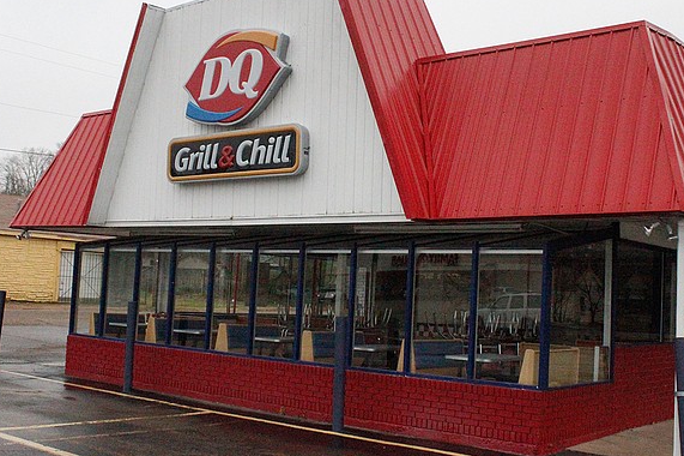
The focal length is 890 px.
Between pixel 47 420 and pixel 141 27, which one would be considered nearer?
pixel 47 420

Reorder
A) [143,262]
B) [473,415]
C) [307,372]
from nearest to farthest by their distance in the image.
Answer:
[473,415]
[307,372]
[143,262]

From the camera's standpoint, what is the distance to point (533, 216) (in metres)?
9.89

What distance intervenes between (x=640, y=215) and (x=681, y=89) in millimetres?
1966

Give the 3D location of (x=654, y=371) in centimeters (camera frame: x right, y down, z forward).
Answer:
(450, 206, 1284)

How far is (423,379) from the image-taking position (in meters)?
11.6

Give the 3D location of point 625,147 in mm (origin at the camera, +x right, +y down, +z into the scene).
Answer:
(3075, -876, 9600)

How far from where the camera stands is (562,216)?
9.69m

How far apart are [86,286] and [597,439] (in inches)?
413

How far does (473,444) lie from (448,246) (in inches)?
101

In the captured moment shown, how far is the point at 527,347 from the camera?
35.7ft

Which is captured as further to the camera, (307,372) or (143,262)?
(143,262)

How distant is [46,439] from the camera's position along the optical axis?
10.6 meters

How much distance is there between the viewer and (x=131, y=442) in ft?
34.9

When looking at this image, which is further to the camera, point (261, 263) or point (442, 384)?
point (261, 263)

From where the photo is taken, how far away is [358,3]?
1204 centimetres

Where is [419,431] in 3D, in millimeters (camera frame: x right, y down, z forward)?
(1001, 2610, 11498)

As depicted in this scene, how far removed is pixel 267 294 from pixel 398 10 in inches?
191

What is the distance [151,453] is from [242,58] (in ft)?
20.1

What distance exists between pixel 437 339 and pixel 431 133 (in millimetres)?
2710

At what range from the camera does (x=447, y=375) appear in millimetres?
11526

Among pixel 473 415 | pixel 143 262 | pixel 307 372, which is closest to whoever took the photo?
pixel 473 415

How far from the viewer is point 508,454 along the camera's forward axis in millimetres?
10478
